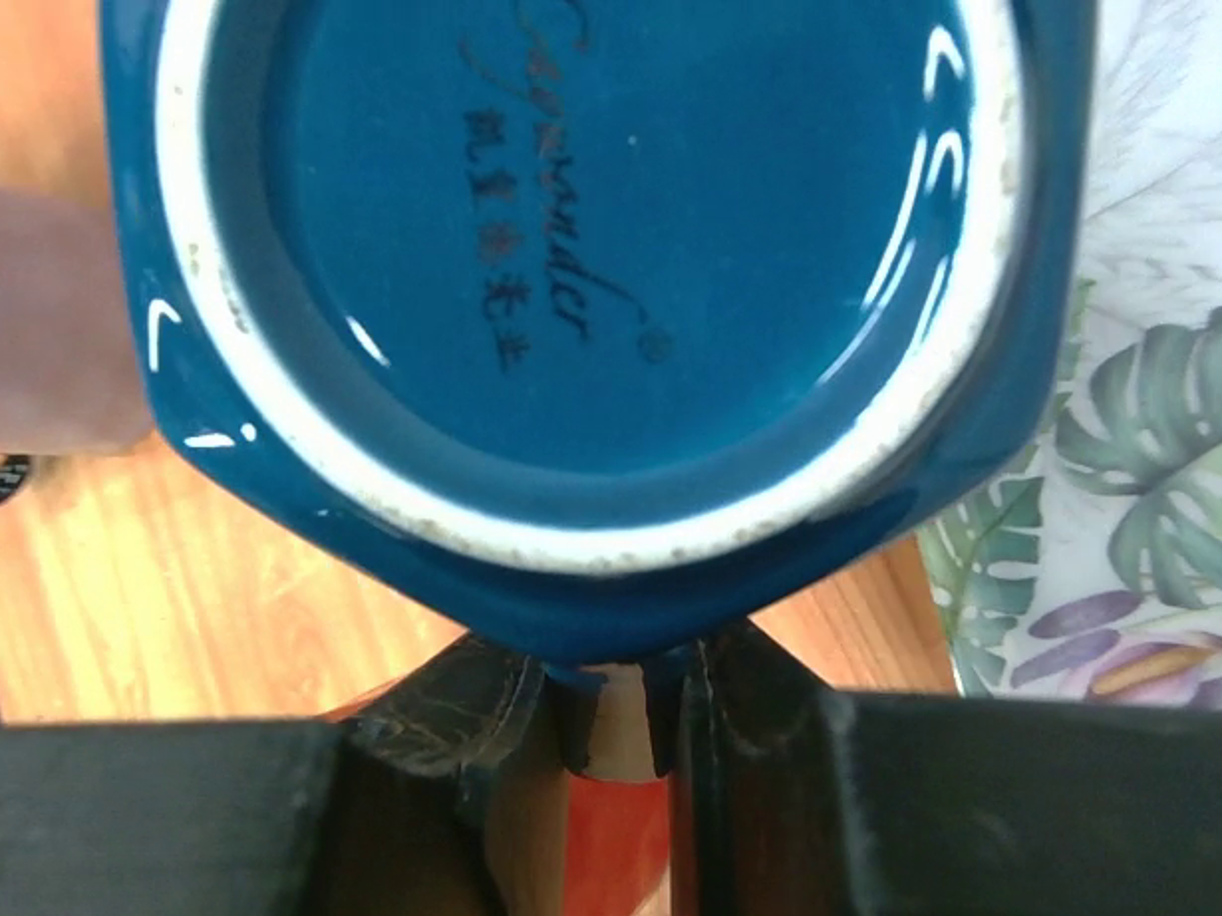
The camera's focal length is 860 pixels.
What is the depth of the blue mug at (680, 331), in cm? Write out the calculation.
Actual size ≈ 8.0 cm
Endpoints: (136, 331), (1060, 331)
Size in the image = 1060 - 136 = 924 px
Distance = focal length · actual size / size in the image = 860 · 8.0 / 924 = 7.4 cm
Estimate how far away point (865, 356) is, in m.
0.071
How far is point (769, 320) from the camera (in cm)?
7.2
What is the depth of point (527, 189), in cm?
7.1
